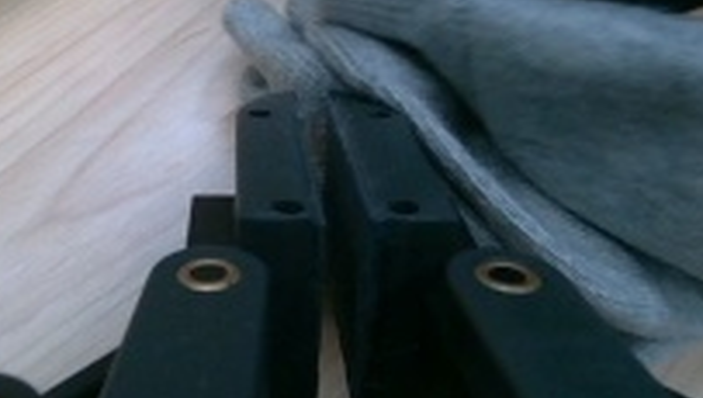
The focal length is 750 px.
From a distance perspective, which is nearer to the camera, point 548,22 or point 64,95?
point 548,22

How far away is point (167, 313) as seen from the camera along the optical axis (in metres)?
0.063

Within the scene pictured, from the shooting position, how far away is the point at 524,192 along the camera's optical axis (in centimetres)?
8.7

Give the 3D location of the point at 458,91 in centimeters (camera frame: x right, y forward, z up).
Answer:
(1.2, 8.7, 1.2)

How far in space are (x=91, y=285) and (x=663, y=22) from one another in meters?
0.083

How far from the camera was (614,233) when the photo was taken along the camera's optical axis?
84 mm

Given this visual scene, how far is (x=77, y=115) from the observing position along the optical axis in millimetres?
123

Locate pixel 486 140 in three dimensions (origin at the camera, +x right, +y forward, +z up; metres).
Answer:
(0.015, 0.088, 0.007)

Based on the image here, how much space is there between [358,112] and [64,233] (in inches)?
2.13

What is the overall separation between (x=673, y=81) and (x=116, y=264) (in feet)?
0.260

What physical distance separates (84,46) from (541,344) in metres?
0.099

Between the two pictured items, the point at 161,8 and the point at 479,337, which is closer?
the point at 479,337

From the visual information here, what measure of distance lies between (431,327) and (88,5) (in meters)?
0.095

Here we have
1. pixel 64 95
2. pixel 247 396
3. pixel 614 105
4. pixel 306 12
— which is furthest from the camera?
pixel 64 95

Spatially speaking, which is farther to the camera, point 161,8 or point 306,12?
point 161,8

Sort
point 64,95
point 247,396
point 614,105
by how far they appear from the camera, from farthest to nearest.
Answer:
point 64,95 > point 614,105 > point 247,396

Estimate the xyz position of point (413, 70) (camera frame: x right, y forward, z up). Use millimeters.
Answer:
(7, 89, 15)

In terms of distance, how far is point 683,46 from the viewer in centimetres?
7.1

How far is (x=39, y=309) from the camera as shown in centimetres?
10.7

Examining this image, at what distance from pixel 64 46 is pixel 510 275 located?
94 millimetres

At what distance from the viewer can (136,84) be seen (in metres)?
0.127

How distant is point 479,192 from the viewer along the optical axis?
0.282 ft

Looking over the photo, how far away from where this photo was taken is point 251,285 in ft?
0.220
